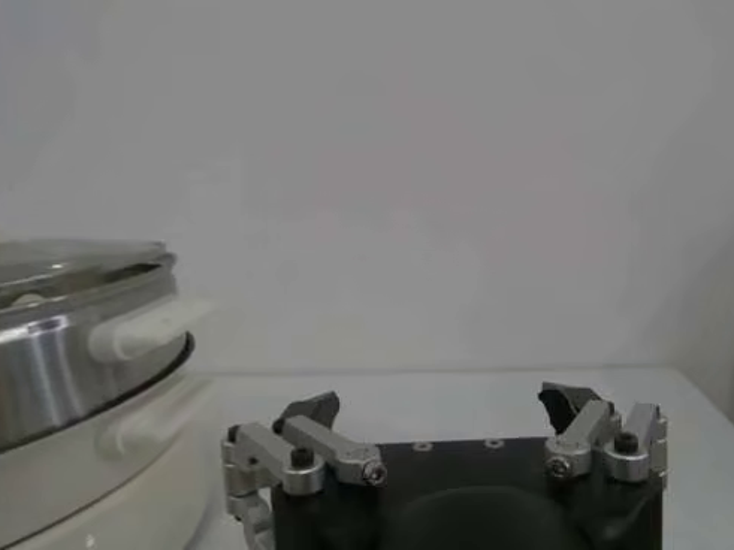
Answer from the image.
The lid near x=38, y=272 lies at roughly 0.302 meters from the camera.
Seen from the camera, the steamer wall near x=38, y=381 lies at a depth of 0.291 meters.
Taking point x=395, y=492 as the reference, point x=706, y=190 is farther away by 0.416 meters.
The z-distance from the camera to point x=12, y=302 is 0.288 meters.
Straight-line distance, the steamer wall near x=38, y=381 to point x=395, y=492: 0.243 meters.
